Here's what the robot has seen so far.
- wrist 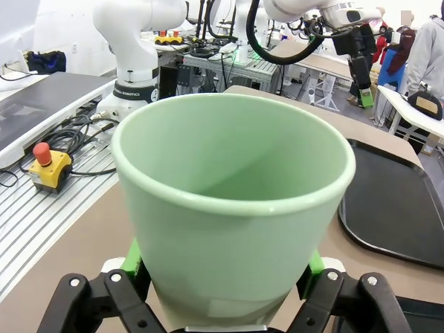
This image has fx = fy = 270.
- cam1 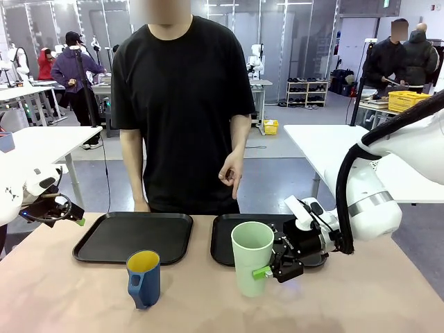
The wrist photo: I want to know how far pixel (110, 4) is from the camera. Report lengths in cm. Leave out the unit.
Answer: 49.2
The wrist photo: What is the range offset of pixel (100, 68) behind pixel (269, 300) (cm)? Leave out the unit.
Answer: 289.6
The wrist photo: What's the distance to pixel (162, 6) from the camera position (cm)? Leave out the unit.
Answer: 55.5
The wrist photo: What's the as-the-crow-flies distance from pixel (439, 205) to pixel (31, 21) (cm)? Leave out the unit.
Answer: 162.8
